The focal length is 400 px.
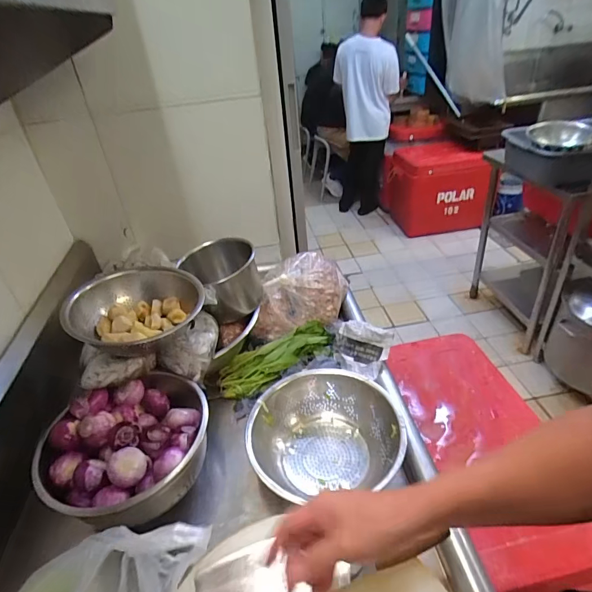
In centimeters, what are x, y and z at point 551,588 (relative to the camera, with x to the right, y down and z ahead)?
(47.8, 54.7, 74.8)

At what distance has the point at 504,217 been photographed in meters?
1.953

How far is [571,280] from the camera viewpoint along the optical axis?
1611 mm

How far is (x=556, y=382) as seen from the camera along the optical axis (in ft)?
5.559

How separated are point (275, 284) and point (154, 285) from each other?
29.5 cm

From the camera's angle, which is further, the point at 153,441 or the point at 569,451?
the point at 153,441

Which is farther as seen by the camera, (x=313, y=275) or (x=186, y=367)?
(x=313, y=275)

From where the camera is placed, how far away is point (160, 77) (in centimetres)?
116.2

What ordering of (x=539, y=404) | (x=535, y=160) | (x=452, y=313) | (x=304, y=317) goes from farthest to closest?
(x=452, y=313) > (x=539, y=404) > (x=535, y=160) > (x=304, y=317)

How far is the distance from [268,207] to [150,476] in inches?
38.98

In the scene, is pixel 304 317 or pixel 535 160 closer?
pixel 304 317

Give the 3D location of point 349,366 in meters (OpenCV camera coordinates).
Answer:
(0.111, 0.145, 0.828)

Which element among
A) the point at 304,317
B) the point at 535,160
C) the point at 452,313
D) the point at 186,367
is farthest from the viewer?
the point at 452,313

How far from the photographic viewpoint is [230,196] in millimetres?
1313

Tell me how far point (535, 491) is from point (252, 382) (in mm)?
547

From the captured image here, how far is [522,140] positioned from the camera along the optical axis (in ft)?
4.918

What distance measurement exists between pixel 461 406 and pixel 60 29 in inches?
44.79

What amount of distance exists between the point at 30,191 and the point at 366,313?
170.9 cm

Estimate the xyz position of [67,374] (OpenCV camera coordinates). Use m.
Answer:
(-0.627, 0.214, 1.098)

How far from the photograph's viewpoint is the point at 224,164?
1185 millimetres

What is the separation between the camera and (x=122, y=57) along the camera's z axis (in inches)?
32.56

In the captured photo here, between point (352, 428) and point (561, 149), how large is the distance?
1335 millimetres

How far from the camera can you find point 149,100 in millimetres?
909
